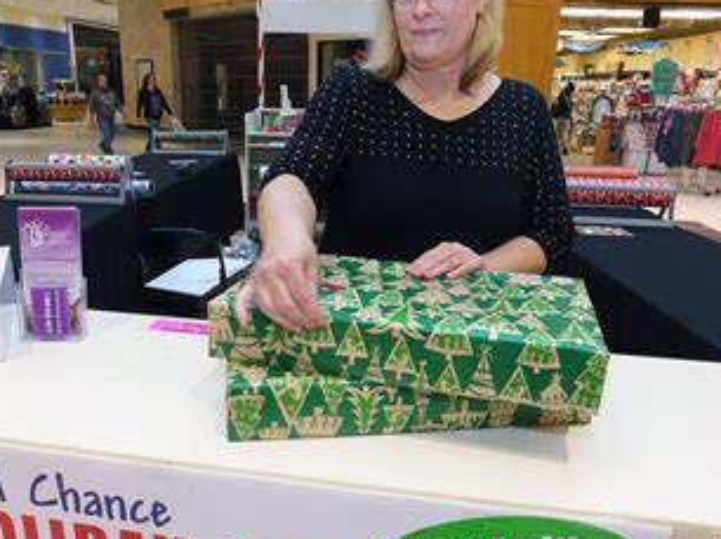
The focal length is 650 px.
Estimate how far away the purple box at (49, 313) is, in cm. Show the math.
Opposite edges: (49, 285), (49, 340)
Physical size ≈ 8.3 cm
Size in pixels = 340 − 285 = 55 px
Distance = focal length × physical size / size in pixels = 650 × 8.3 / 55 = 98.1 cm
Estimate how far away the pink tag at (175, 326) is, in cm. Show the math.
Opposite edges: (149, 324), (209, 329)
Physical size ≈ 9.9 cm
Size in pixels = √((209 − 149)² + (329 − 324)²) = 60 px
Distance = focal length × physical size / size in pixels = 650 × 9.9 / 60 = 107.2 cm
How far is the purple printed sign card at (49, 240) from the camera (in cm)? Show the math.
Opposite edges: (49, 205), (49, 270)
Physical size ≈ 9.8 cm
Size in pixels = 270 − 205 = 65 px
Distance = focal length × physical size / size in pixels = 650 × 9.8 / 65 = 98.0 cm
